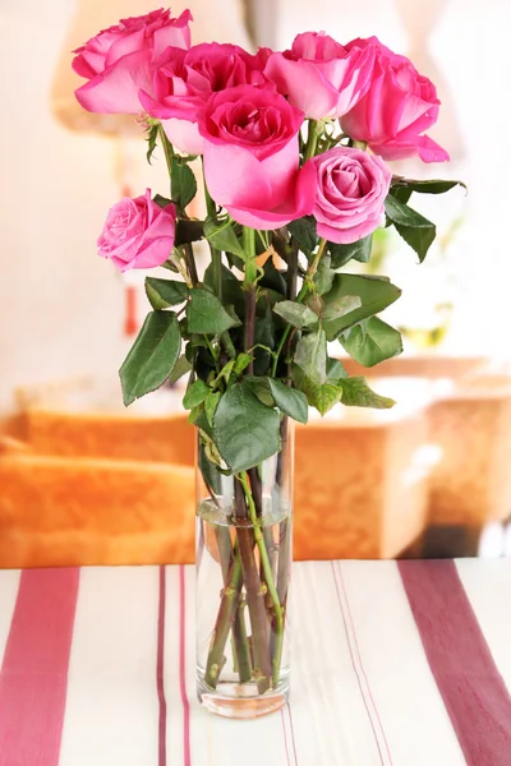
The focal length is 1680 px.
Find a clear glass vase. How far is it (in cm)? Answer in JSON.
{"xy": [243, 582], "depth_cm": 121.7}
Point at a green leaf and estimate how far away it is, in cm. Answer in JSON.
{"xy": [151, 356], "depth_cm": 113.4}
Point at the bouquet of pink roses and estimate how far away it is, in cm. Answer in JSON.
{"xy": [257, 271], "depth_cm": 115.1}
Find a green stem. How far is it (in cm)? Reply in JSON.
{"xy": [267, 578], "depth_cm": 121.5}
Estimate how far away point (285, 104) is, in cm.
104.5
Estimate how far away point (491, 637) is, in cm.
135.1
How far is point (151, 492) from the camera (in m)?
1.444
